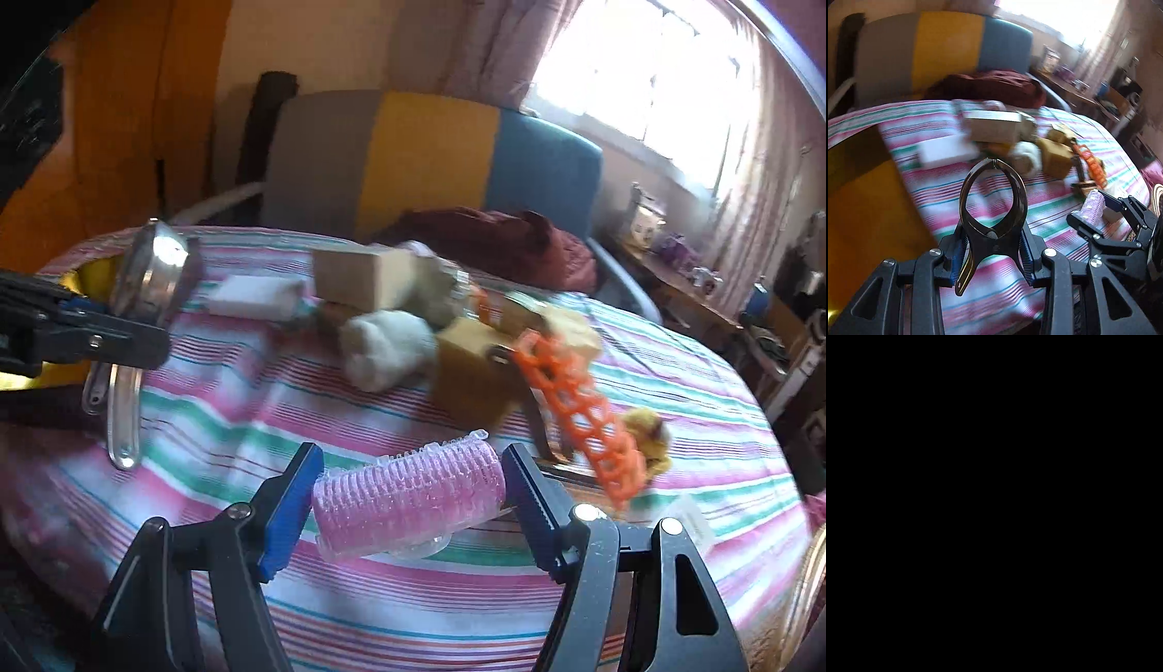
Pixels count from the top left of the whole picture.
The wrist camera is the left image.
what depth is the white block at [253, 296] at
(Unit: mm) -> Roughly 287 mm.
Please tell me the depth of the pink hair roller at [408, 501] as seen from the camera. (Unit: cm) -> Roughly 9.3 cm.
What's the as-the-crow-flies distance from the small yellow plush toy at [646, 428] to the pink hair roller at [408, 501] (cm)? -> Roughly 22.5 cm.
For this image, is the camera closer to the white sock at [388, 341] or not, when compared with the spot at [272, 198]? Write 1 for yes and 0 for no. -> 1
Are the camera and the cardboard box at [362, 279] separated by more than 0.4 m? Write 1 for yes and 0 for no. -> 0
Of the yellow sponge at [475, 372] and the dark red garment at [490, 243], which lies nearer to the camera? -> The yellow sponge.
